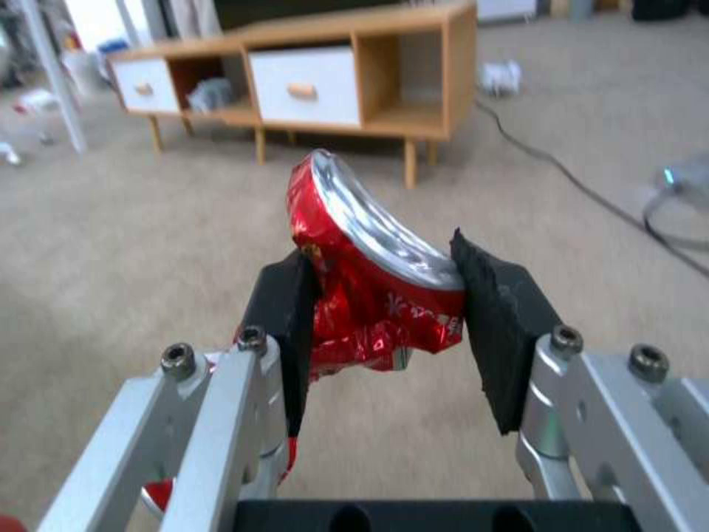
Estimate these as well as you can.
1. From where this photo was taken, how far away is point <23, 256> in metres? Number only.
1.27
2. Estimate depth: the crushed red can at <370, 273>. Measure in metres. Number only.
0.10
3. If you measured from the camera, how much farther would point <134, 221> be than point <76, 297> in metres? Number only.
0.31
